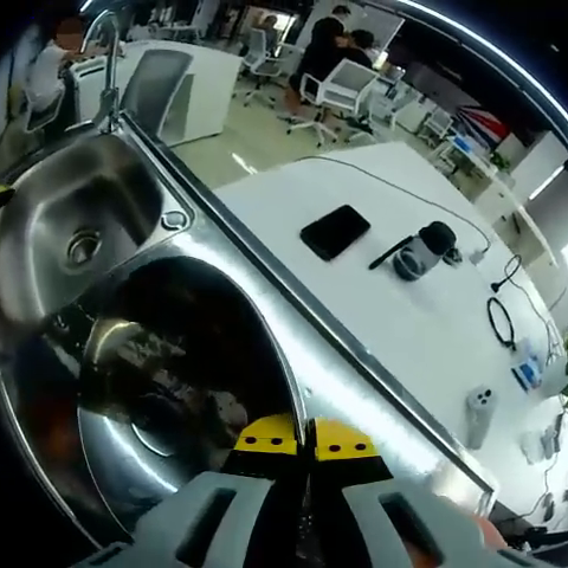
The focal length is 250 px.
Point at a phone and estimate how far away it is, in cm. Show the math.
Location: (337, 230)
Edges: (323, 216), (348, 247)
Apparent size = √((348 - 323)² + (247 - 216)²) = 40 px
Physical size ≈ 7.6 cm
Distance from the camera = focal length · physical size / apparent size = 250 · 7.6 / 40 = 47.5 cm
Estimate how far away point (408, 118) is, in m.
3.655
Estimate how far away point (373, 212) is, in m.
0.561
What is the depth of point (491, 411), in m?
0.353
